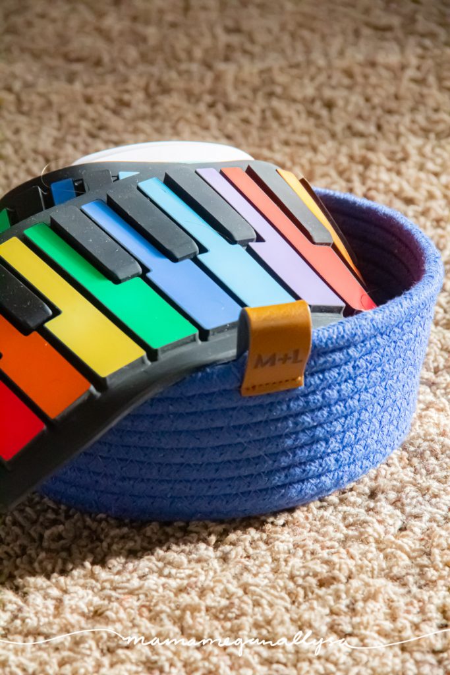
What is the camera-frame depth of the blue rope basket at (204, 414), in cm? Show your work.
Edge pixels: (409, 219), (125, 518)
True span parallel to the image plane ≈ 15.1 cm
Span in the image = √((409 − 125)² + (518 − 219)²) = 412 px
Focal length ≈ 2680 px
Depth = focal length × true span ÷ span in the image = 2680 × 15.1 ÷ 412 = 98.2 cm
